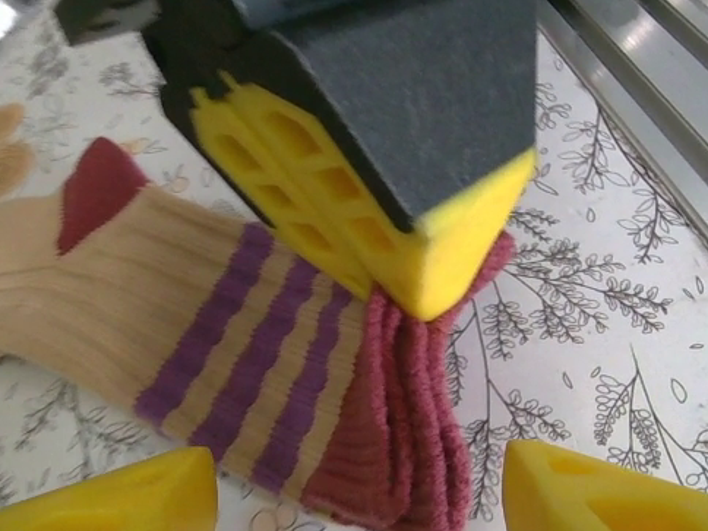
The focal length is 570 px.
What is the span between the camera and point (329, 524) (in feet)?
0.484

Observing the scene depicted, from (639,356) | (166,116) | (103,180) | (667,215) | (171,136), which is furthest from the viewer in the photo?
(171,136)

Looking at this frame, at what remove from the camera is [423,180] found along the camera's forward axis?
0.302 feet

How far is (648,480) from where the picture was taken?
0.247 ft

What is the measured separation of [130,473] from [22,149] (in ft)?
0.802

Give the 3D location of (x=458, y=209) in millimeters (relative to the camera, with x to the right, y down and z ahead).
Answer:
(18, -10, 98)

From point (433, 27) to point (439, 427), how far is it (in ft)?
0.239

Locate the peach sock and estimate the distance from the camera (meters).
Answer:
(268,353), 0.169 meters

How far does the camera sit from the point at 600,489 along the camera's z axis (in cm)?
7.3

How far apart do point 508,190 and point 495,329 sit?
7.0cm

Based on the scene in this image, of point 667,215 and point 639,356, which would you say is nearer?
point 639,356

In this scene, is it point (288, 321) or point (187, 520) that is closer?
point (187, 520)

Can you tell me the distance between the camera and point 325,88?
0.079 meters

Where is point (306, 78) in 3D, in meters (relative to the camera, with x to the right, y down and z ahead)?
(-0.007, -0.026, 0.079)

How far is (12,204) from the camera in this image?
22.7cm

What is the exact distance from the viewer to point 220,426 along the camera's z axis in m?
0.161

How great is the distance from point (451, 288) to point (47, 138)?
240mm

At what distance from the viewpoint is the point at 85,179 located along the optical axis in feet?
0.724
